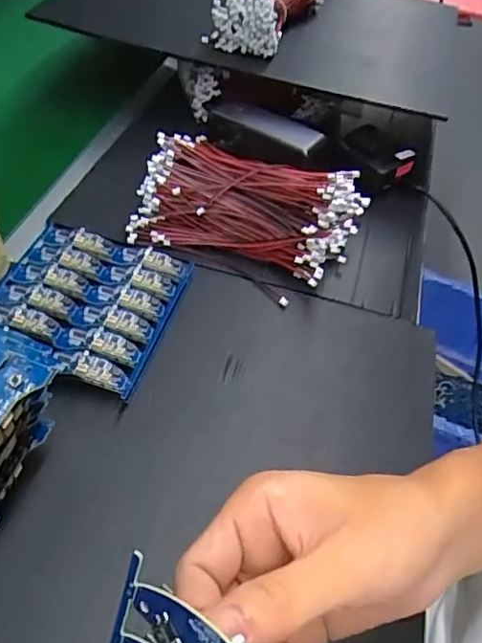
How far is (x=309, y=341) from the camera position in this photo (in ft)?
1.58

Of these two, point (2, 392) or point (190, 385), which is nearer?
point (2, 392)

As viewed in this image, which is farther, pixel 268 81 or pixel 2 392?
pixel 268 81

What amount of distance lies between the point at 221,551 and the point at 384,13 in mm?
730

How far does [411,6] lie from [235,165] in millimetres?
408

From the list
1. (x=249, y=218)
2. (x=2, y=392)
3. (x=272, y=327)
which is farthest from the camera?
(x=249, y=218)

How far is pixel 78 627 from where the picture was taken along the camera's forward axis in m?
0.30

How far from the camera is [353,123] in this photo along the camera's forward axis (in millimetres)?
642

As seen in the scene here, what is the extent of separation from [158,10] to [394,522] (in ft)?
1.90

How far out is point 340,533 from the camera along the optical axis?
0.20 m

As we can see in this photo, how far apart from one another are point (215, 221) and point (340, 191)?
0.398 ft

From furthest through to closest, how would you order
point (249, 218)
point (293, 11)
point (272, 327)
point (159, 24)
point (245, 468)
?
point (293, 11), point (159, 24), point (249, 218), point (272, 327), point (245, 468)

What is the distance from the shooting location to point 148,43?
609 millimetres

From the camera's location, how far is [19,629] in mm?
293

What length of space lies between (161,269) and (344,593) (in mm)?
349

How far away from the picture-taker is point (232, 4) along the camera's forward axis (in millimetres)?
605

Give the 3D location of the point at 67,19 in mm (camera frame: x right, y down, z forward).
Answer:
(-181, -313, 600)

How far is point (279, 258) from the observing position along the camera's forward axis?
1.741ft

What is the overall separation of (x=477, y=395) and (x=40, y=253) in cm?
124.0

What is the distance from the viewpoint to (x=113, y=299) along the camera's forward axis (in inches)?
17.91

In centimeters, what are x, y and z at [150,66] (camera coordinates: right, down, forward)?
(-10.1, -28.2, 64.0)

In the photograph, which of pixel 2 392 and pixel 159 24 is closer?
pixel 2 392

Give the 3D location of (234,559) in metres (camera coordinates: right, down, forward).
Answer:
(-0.002, 0.089, 0.204)
